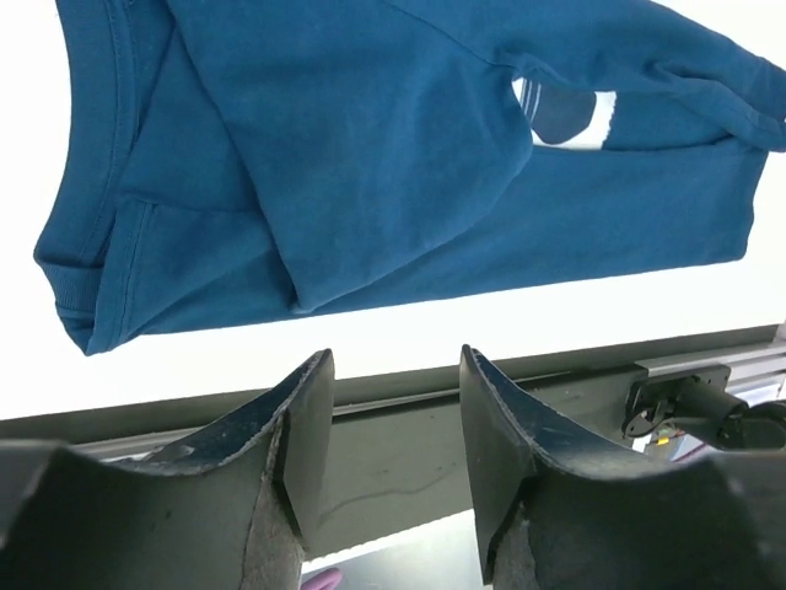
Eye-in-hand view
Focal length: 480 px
How far is it from the fingertips to the blue cloth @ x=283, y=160? Report lengths in cm.
15.7 cm
